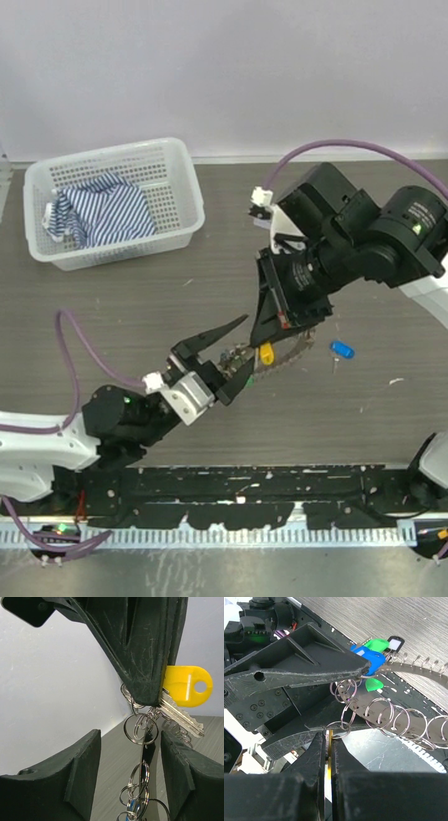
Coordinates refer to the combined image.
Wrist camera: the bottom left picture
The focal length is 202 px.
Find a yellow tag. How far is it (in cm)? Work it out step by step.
Position in the image: (186, 685)
Edges: (188, 665), (188, 707)
Apparent span = 707 - 665 = 42 px
Real span: about 2.1 cm
Distance = focal length * real span / apparent span = 202 * 2.1 / 42 = 10.1 cm
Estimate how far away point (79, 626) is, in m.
0.809
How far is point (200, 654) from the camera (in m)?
0.681
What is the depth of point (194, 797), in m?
0.070
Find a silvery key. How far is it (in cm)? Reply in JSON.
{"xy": [182, 719], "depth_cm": 10.4}
